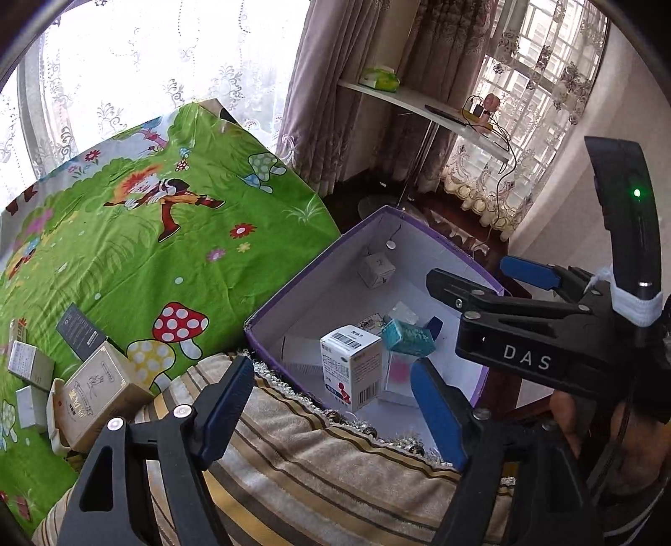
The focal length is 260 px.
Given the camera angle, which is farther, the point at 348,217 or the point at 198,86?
the point at 348,217

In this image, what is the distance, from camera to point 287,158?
0.968 meters

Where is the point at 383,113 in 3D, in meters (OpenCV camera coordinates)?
(0.315, -1.053, 1.254)

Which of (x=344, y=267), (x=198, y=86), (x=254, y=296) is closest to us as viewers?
(x=254, y=296)

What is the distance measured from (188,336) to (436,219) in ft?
5.898

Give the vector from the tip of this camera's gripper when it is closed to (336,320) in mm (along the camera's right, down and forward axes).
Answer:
(8, 10, 263)

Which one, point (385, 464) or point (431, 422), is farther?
point (385, 464)

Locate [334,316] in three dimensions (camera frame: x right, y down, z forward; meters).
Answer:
(0.005, 0.039, 0.396)

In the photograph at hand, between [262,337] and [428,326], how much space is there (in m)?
0.254

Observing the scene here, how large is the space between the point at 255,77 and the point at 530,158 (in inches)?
57.57

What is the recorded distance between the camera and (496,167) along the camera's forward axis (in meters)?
1.163

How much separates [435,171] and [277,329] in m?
1.531

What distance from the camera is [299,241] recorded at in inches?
12.91

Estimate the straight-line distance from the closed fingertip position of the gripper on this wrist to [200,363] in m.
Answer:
0.145

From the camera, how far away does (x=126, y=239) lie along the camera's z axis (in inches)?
11.11

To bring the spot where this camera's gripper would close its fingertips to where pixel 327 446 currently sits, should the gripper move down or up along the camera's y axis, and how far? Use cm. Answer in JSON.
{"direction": "down", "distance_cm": 5.9}

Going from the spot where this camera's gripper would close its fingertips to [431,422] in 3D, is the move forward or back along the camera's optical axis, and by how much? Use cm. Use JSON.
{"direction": "back", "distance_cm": 4.6}

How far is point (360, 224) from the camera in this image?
362 millimetres

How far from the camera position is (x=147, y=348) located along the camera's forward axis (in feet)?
0.687

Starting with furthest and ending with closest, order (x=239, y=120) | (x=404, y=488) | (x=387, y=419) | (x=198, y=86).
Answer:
(x=239, y=120) → (x=198, y=86) → (x=387, y=419) → (x=404, y=488)

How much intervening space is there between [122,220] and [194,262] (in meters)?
0.185

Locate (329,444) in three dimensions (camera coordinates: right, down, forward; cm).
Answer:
(-0.1, 9.3, 13.8)

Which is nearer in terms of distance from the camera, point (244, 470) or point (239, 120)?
point (244, 470)

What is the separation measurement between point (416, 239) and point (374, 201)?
1.168 meters

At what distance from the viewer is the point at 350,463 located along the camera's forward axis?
0.402 feet

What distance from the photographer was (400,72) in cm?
103.5

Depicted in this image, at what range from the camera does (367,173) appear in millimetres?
1601
